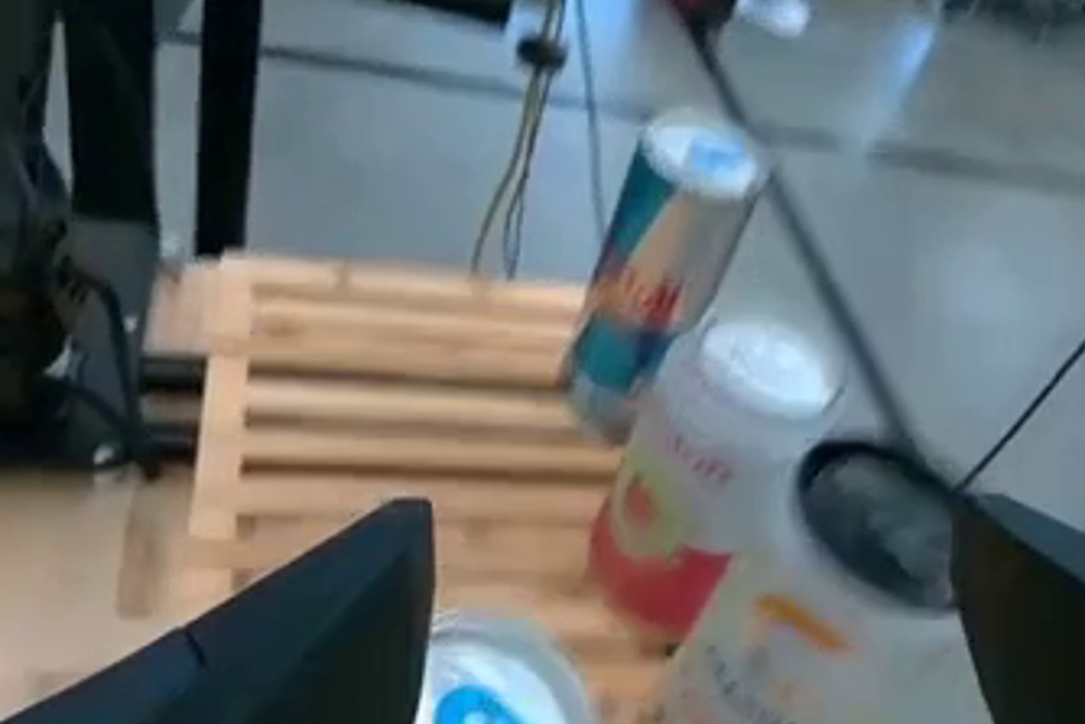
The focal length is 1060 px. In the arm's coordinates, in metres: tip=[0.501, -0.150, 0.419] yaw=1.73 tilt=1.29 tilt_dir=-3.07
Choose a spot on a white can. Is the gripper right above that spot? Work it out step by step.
White can: at (826, 624)
Spot straight below the gripper: below the image
Offset right in the image ≈ 0.075 m
Offset up in the image ≈ 0.083 m
Image right, in the arm's axes = (cos(yaw), sin(yaw)) = (cos(1.73), sin(1.73)) = (-0.159, 0.987)
Image up, in the arm's axes = (-sin(yaw), cos(yaw)) = (-0.987, -0.159)
Move = offset right · image right + offset up · image up = 0.075 · (-0.159, 0.987) + 0.083 · (-0.987, -0.159) = (-0.094, 0.061) m
New position = tip + move = (0.501, -0.150) + (-0.094, 0.061) = (0.407, -0.089) m
Length of the move = √((-0.094)² + 0.061²) = 0.112 m
Lined up (within 0.02 m)? 0.112 ≥ 0.02, so no
